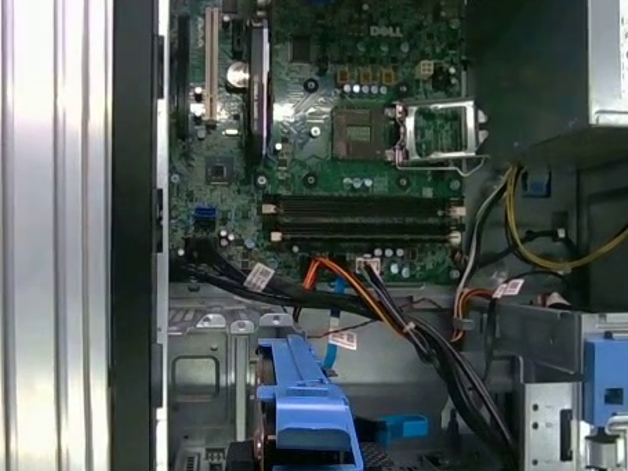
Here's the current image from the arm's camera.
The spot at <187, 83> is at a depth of 41.8 cm.
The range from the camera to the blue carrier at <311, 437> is 12.5 cm.
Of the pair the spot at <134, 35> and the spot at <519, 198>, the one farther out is the spot at <519, 198>.
